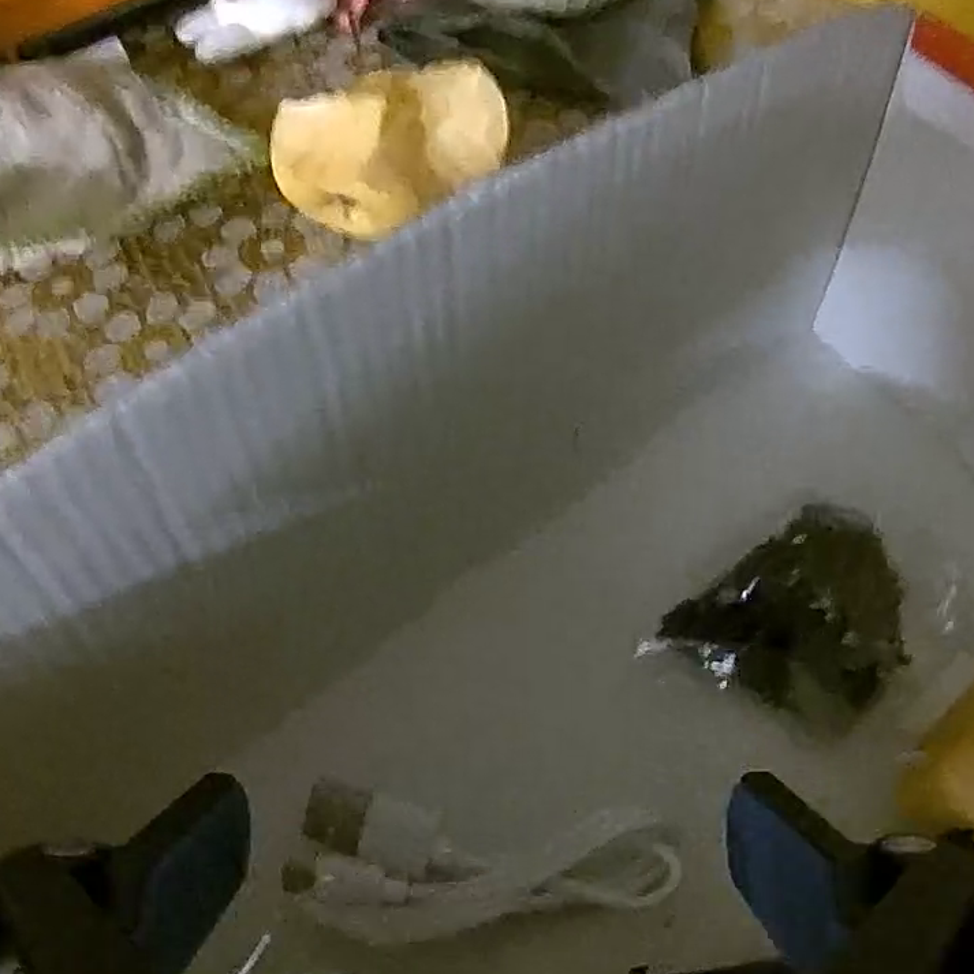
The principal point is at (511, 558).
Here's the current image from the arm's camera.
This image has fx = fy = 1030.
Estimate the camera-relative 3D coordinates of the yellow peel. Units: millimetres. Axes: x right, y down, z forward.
[-28, -107, 258]
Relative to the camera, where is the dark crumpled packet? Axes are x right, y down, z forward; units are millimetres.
[64, 14, 202]
